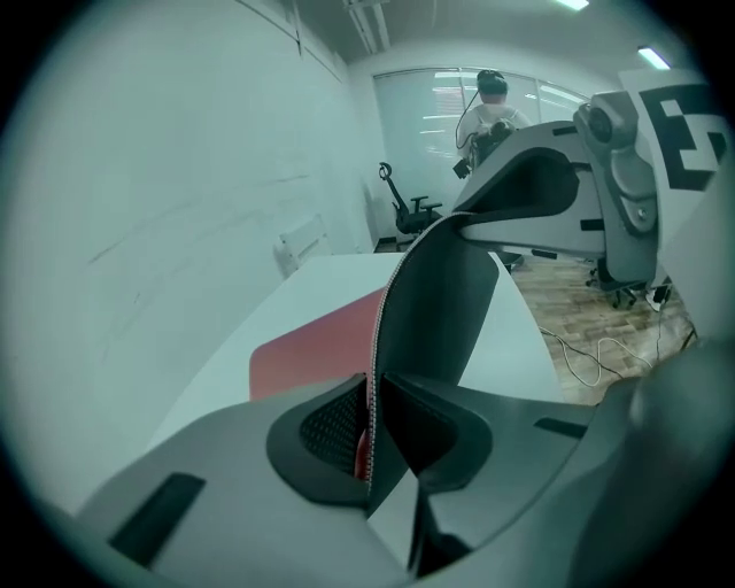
Estimate the distance between the camera and the point at (399,185). Answer in cm. -> approximately 213 cm
Depth of the point at (261,238) from the viewer? Answer in cm. -> approximately 59 cm
depth of the point at (314,333)
Answer in cm. -> approximately 29 cm
How far does the point at (334,167) lie from the point of view of this shot? Answer in cm. -> approximately 113 cm
Let me know how far beyond the point at (316,318) the point at (397,184) sits along the viewing direction. Answer in cm. -> approximately 180 cm
How far does the point at (211,276) lie from the point of view of this shot? Answer in cm. -> approximately 41 cm
Tell me the distance between the point at (397,184) and the point at (316,318). Answer in cm. -> approximately 241 cm
Can you measure the point at (334,167) to the point at (399,185)? Answer in cm. -> approximately 130 cm
